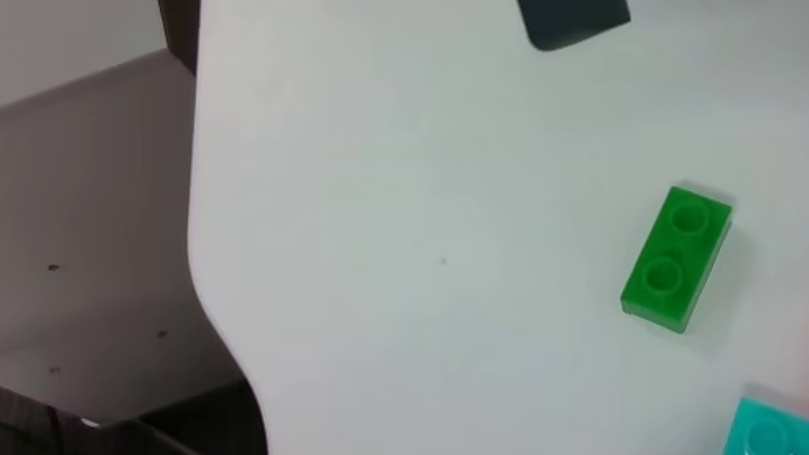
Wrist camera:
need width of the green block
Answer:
0.6 in
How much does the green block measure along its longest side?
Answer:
1.3 in
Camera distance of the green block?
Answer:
9.2 in
